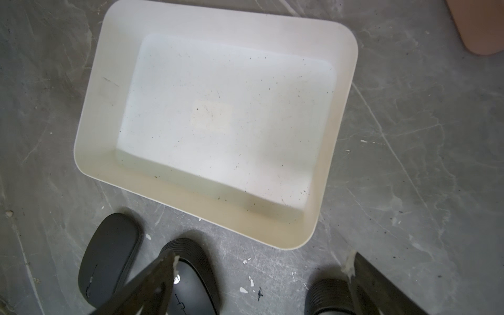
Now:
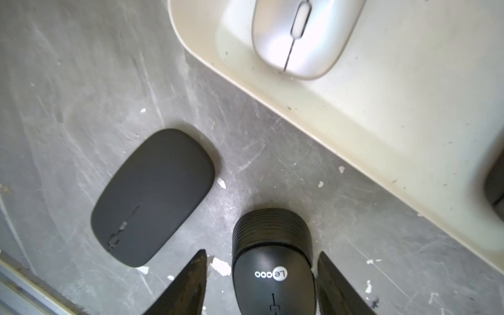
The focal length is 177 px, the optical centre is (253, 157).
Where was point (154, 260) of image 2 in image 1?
hidden
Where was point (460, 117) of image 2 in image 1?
[253, 156]
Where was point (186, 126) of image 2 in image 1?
[124, 209]
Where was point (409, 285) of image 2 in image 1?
[275, 271]
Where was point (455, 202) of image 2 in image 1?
[272, 204]
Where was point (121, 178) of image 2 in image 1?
[90, 250]
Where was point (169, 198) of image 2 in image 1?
[114, 254]
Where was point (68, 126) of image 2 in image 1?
[68, 229]
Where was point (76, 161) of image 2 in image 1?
[72, 249]
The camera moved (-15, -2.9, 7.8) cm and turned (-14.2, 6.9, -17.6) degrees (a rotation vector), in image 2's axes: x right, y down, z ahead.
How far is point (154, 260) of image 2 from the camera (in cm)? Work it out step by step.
Match in image 1: hidden, so can't triangulate
Depth: about 15.8 cm
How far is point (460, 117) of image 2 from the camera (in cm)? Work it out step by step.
Match in image 1: (253, 156)
Lens distortion: small
Corrected for the turn = (253, 156) rotated by (14.2, -6.9, 17.6) degrees = (239, 108)
Shift in x = 239 - 460 = -221 px
Pixels from centre = 239 - 253 = -14 px
Depth = (focal length * move right - pixels from centre * move ahead) / shift = (177 * (-15) - (-14) * 7.8) / (-221) = (-2655 - (-109.2)) / (-221) = -2545.8 / (-221) = 11.5 cm
